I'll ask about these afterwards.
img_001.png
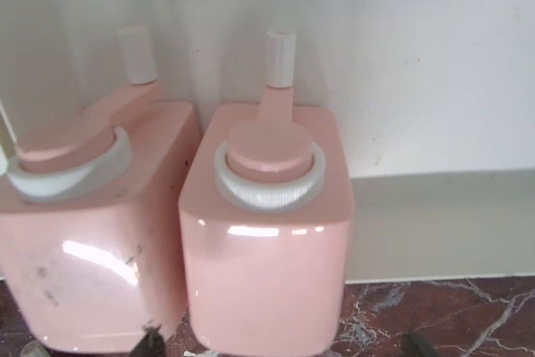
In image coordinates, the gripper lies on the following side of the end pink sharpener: right.
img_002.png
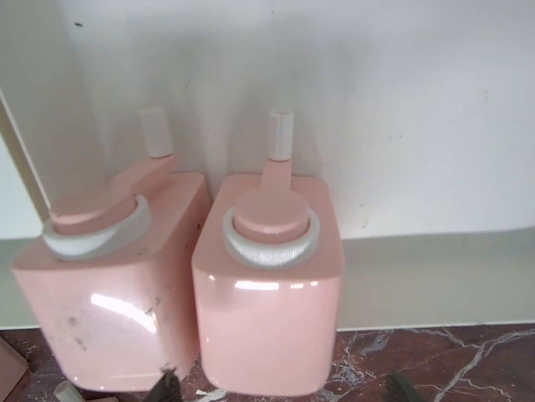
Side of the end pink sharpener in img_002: left.
